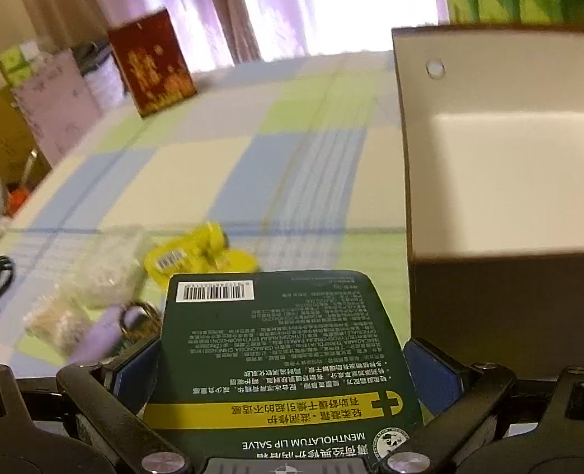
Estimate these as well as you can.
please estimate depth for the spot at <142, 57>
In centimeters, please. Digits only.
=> 58.3
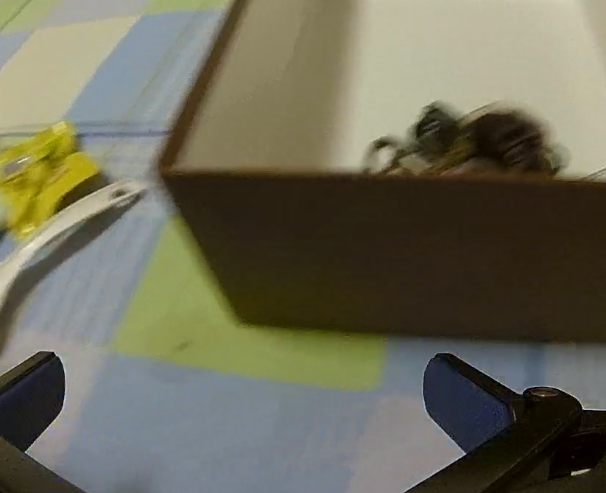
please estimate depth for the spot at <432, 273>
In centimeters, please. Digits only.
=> 21.6
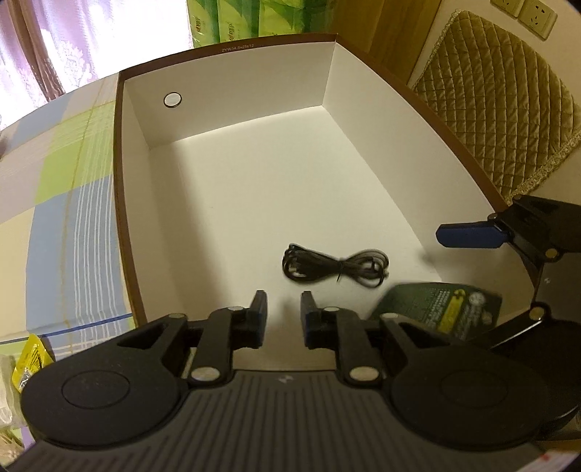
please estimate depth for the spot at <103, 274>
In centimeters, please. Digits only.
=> 22.0
